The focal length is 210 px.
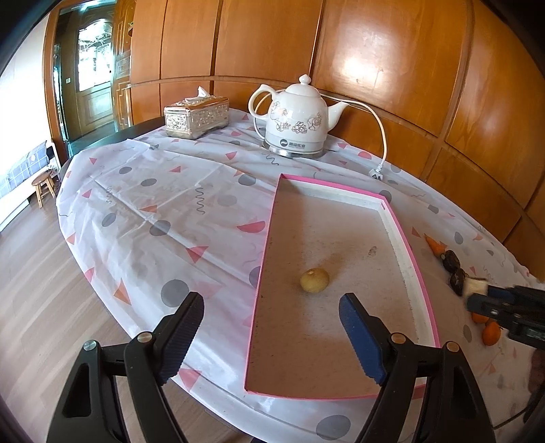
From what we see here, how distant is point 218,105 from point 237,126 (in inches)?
3.78

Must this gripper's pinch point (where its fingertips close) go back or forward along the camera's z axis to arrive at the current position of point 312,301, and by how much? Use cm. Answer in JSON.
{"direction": "forward", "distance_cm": 7.4}

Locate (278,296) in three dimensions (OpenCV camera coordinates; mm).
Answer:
(7, 60, 205)

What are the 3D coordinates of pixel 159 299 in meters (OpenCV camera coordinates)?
(-0.115, 0.064, 0.186)

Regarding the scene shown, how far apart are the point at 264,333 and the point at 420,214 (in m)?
0.393

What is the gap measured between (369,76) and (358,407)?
641mm

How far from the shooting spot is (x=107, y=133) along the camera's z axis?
1905mm

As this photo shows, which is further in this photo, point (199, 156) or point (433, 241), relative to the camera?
point (199, 156)

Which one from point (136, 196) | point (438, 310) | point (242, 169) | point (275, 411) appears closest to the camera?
point (275, 411)

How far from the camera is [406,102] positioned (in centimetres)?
36.5

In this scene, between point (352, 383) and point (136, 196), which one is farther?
point (136, 196)

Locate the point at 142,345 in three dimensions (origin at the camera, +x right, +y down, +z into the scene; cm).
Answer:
(-4.9, 4.1, 6.0)

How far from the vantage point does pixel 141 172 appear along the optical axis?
0.357m

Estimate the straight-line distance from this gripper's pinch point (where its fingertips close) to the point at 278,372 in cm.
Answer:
8.2

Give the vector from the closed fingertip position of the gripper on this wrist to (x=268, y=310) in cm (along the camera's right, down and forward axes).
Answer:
(-0.2, 3.5, 6.2)

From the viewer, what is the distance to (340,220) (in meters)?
0.304

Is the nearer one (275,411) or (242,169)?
(275,411)

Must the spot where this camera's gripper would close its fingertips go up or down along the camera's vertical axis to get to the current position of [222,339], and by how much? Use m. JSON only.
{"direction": "down", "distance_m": 0.057}

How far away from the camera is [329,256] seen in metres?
0.251

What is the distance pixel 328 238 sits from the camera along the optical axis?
0.274 metres

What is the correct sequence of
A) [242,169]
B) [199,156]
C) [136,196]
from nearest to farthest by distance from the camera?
[136,196] < [242,169] < [199,156]

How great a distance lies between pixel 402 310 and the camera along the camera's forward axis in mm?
202

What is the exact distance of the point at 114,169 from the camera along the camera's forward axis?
0.364m

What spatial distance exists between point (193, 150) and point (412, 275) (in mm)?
494

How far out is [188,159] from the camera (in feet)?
1.314

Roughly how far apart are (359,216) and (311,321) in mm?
204

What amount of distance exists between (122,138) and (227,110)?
36.9 centimetres
